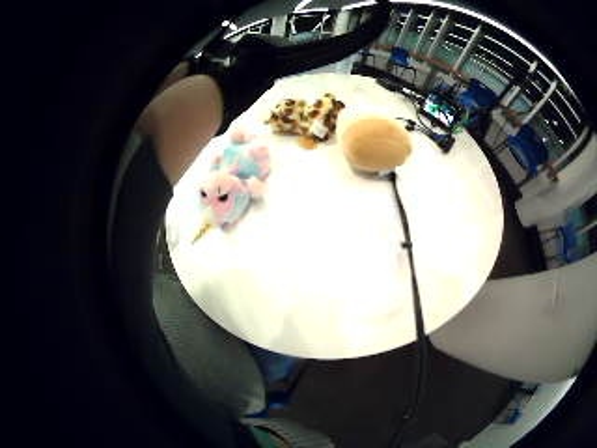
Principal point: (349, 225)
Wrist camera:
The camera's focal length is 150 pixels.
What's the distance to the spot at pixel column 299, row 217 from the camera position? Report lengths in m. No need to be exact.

The spot at pixel column 299, row 217 is at a depth of 0.21 meters.

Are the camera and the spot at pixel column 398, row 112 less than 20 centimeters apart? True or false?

False

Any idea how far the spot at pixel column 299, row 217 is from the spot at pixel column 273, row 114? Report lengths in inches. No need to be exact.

The spot at pixel column 273, row 114 lies at a distance from the spot at pixel column 299, row 217 of about 9 inches.

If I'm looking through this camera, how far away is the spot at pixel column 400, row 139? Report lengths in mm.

Relative to the camera, the spot at pixel column 400, row 139 sits at a depth of 178 millimeters.

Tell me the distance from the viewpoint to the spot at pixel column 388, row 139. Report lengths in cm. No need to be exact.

The z-distance from the camera to the spot at pixel column 388, row 139 is 17 centimeters.

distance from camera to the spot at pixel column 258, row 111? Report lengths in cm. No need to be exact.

The spot at pixel column 258, row 111 sits 29 centimeters from the camera.

